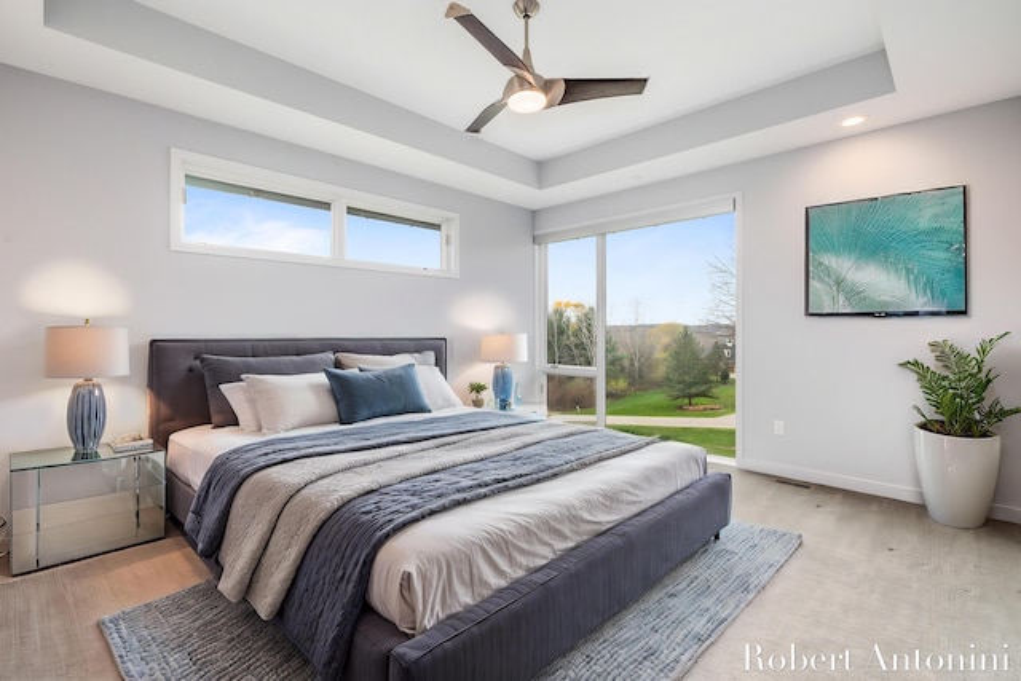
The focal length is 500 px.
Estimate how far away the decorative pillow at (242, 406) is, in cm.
293.6
